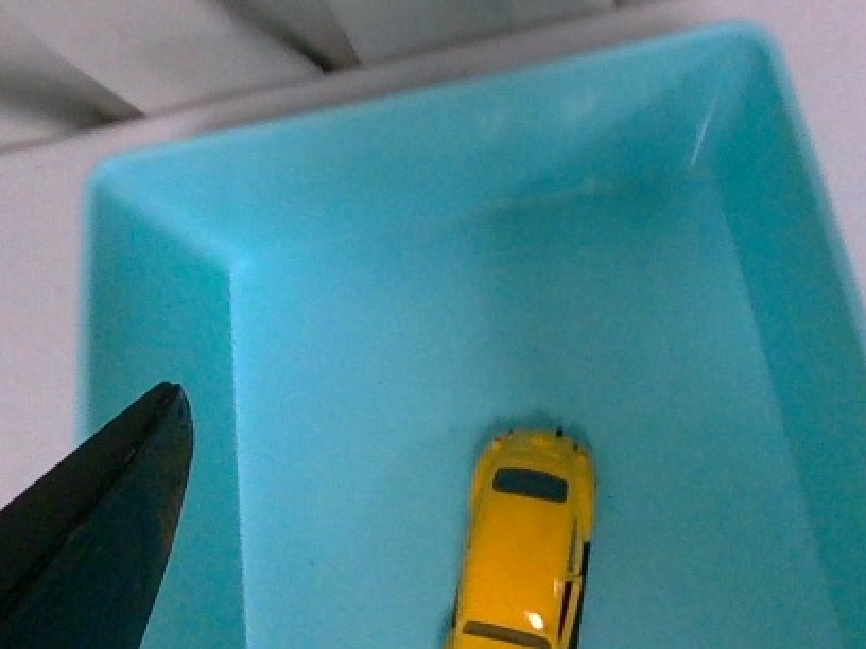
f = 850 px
Query: In the wrist view, how should the gripper be shifted to sit in line with the yellow beetle toy? A rough figure will do.
Result: Right 20 millimetres; down 177 millimetres.
Query: what's the forward distance to the yellow beetle toy from the fingertips along the gripper's axis
A rough figure will do.
Result: 110 millimetres.
